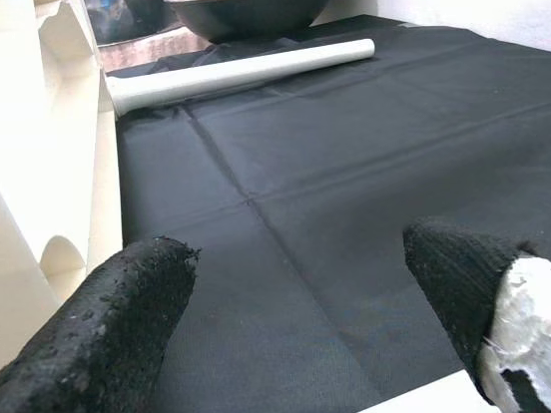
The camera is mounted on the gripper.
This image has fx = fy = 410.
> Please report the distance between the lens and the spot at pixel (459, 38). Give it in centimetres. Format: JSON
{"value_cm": 67.7}
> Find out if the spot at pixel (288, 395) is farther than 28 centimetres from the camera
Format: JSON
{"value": false}
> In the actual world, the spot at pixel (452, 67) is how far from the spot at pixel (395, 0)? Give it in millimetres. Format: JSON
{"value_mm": 315}
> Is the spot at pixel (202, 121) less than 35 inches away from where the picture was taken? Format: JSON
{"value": true}
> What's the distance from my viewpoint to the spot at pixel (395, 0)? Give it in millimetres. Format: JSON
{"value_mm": 792}
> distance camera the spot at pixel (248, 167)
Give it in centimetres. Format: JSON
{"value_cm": 39.2}
